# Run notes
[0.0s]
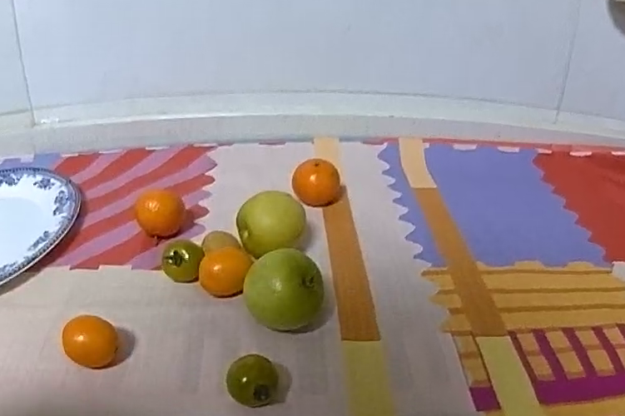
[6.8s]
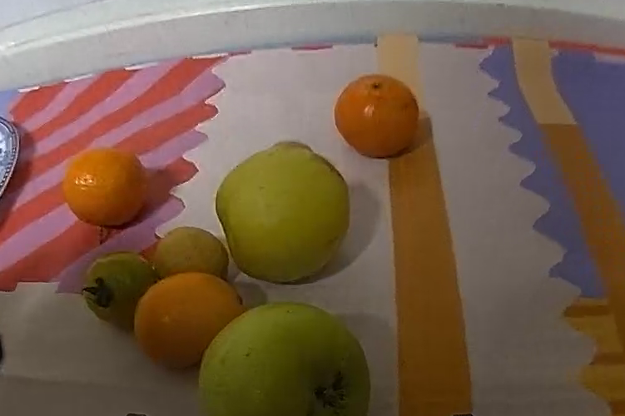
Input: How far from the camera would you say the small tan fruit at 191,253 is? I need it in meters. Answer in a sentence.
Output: In camera coordinates, the small tan fruit at 191,253 has a depth of 0.189 m.
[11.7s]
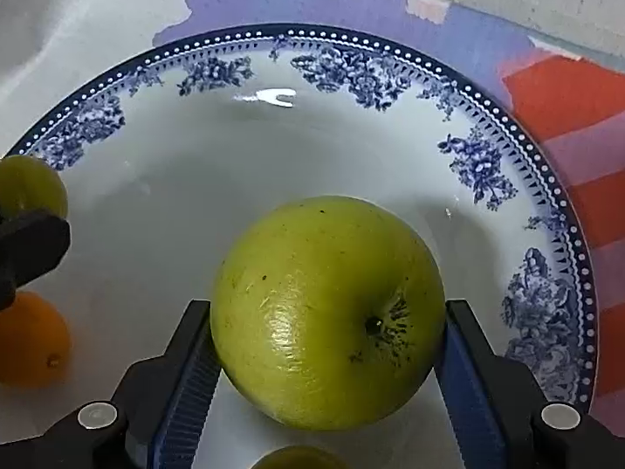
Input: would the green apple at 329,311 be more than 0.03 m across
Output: Yes
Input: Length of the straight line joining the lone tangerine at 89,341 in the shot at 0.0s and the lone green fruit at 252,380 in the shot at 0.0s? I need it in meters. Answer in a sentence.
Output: The distance separating the lone tangerine at 89,341 in the shot at 0.0s and the lone green fruit at 252,380 in the shot at 0.0s is roughly 0.099 m.
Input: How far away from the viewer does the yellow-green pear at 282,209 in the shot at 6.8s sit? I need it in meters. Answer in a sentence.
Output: The distance between the lens and the yellow-green pear at 282,209 in the shot at 6.8s is 0.173 m.
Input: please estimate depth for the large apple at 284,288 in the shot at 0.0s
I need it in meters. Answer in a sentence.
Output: The camera is separated from the large apple at 284,288 in the shot at 0.0s by 0.294 m.
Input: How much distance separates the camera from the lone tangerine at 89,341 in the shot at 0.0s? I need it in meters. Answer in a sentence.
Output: The lone tangerine at 89,341 in the shot at 0.0s appears at a camera distance of 0.278 m.
